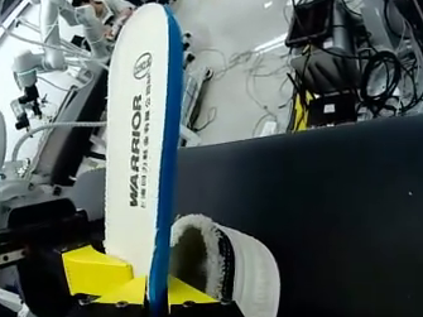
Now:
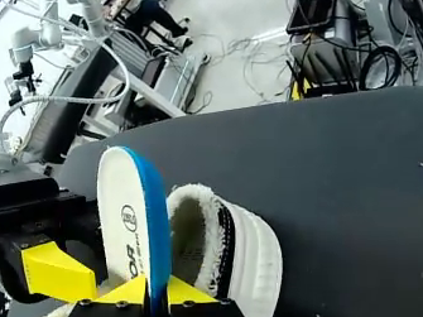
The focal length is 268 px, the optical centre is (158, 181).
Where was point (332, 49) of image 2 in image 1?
[332, 59]
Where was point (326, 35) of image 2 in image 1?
[325, 46]
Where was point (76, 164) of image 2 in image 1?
[85, 187]
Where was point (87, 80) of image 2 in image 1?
[92, 101]
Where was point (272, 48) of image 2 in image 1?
[273, 60]
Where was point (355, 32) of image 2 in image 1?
[353, 39]
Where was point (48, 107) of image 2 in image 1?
[55, 132]
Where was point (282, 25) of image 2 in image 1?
[281, 36]
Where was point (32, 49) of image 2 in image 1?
[36, 73]
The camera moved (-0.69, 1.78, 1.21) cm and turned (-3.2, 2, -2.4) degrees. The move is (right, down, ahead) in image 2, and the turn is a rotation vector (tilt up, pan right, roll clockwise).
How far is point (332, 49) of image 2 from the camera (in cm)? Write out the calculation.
Same point in image 1: (332, 59)
Lens distortion: too large to triangulate
Depth by eye ≈ 68.1 cm
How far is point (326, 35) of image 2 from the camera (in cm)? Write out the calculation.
Same point in image 1: (325, 46)
Lens distortion: too large to triangulate
Depth by eye ≈ 65.9 cm
